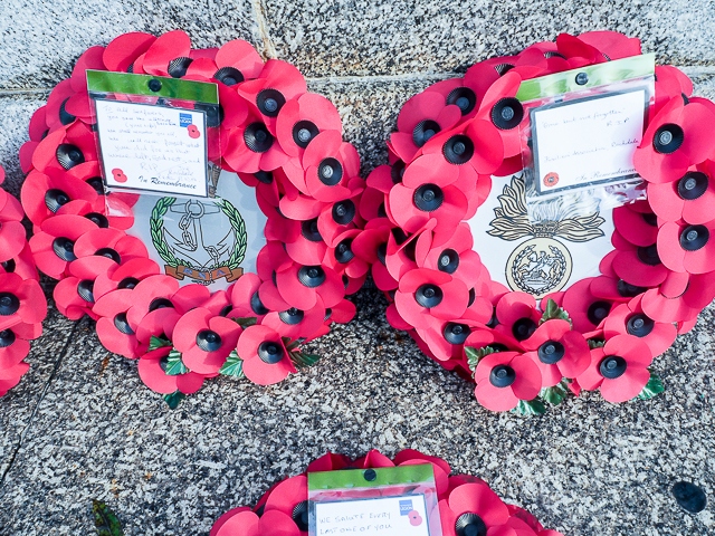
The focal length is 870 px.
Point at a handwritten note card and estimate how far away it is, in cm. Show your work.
Location: (153, 147)
Endpoints: (97, 124), (206, 170)
Size in pixels = sqrt((206 - 97)**2 + (170 - 124)**2) = 118 px
Real size ~ 13.4 cm
Distance from the camera = focal length * real size / size in pixels = 870 * 13.4 / 118 = 98.8 cm
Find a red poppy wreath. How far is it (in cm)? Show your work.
Location: (184, 251)
Endpoints: (57, 87), (325, 332)
Size in pixels = sqrt((325 - 57)**2 + (332 - 87)**2) = 363 px
Real size ~ 43.8 cm
Distance from the camera = focal length * real size / size in pixels = 870 * 43.8 / 363 = 105.0 cm
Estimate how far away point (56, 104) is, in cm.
105.1
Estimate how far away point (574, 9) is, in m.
1.013
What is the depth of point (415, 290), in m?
1.003
